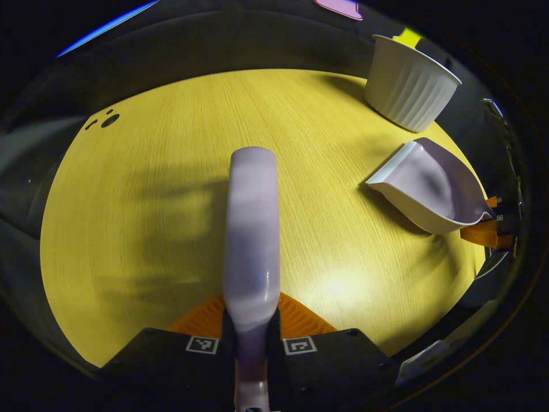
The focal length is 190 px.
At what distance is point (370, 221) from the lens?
0.608ft

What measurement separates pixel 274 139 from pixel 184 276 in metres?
0.205

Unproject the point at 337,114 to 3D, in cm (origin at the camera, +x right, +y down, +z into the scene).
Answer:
(11.1, -17.3, 26.1)

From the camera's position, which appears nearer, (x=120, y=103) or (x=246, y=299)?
(x=246, y=299)

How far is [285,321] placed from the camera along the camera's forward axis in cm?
8.8

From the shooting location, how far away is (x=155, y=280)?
136 millimetres

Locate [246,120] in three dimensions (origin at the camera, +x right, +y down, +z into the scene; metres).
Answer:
(-0.036, -0.139, 0.234)

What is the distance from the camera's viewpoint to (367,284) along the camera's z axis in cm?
15.7

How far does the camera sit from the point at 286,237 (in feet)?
0.555

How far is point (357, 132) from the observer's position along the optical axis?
24.6 cm

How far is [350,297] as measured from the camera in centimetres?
15.0

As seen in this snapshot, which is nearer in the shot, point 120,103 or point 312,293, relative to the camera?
point 312,293

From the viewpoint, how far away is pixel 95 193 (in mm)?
162

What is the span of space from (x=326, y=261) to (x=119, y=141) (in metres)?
0.357

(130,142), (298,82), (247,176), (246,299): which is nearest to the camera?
(246,299)

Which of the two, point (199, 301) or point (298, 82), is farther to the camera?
point (298, 82)

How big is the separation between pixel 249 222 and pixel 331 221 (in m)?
0.101

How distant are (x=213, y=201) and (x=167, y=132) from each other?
6.23 inches

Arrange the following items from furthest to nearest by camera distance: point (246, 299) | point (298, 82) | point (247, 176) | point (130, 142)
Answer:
point (298, 82), point (130, 142), point (247, 176), point (246, 299)

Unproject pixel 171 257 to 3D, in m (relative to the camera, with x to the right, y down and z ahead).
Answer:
(-0.097, 0.056, 0.148)

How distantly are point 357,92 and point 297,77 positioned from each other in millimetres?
148

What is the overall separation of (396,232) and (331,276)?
0.104m

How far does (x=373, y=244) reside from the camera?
0.175m
